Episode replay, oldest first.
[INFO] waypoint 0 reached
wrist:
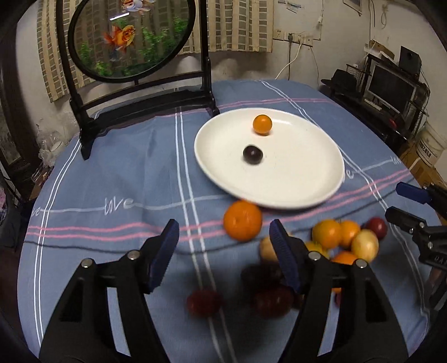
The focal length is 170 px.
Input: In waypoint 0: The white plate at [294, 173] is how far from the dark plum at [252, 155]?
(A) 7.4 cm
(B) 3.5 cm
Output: (A) 7.4 cm
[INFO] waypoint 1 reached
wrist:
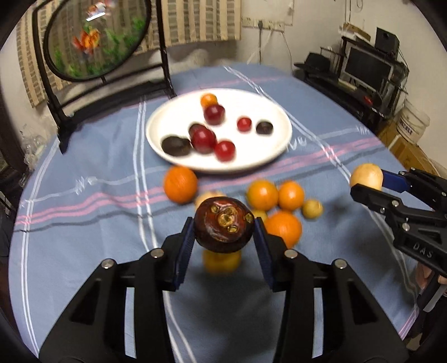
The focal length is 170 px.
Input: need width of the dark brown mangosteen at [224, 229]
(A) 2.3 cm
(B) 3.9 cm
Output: (B) 3.9 cm
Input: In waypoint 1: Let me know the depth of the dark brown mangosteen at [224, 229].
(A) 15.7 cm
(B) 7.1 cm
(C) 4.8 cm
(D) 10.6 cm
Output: (D) 10.6 cm
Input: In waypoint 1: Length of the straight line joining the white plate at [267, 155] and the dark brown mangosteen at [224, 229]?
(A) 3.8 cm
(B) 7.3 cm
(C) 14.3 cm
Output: (C) 14.3 cm
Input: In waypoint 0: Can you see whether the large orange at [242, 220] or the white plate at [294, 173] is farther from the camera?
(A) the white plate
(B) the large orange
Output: (A) the white plate
